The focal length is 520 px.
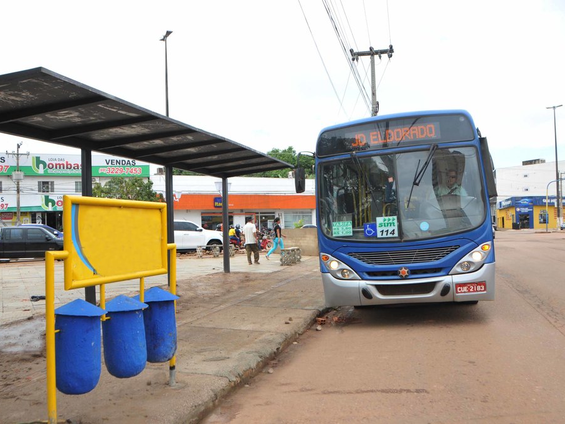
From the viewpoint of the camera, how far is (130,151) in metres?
9.69

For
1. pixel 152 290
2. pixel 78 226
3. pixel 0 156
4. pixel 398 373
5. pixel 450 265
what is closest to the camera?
pixel 78 226

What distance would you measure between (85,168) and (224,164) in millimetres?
5234

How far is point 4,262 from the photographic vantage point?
23299mm

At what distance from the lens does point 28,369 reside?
551 centimetres

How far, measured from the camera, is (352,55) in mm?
22950

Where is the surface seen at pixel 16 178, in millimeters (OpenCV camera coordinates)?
(-18187, -2280, 34882)

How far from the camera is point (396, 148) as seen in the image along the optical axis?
7.92 meters

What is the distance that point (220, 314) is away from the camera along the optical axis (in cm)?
867

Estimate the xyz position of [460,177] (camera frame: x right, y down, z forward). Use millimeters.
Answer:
(2608, -508, 7642)

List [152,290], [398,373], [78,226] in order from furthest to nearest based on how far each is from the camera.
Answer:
[398,373], [152,290], [78,226]

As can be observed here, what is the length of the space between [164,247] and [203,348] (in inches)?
81.7

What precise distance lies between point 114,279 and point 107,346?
0.50 m

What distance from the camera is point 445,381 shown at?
16.1 feet

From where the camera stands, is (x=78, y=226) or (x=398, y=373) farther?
(x=398, y=373)

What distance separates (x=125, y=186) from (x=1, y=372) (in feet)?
109

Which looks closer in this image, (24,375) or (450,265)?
(24,375)

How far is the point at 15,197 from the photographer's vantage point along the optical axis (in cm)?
4121

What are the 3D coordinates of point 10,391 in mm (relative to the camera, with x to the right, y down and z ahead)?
(-2465, 1631, 4630)

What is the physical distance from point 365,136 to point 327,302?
267 cm

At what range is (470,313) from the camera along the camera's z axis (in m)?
8.47

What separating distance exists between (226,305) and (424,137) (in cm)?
467

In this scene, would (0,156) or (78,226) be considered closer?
(78,226)
